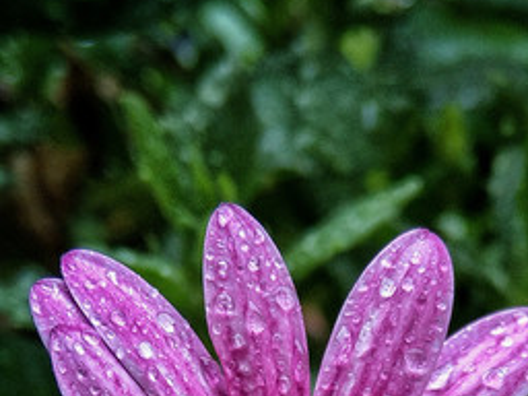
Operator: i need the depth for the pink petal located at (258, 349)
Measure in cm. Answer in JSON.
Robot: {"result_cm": 15.9}
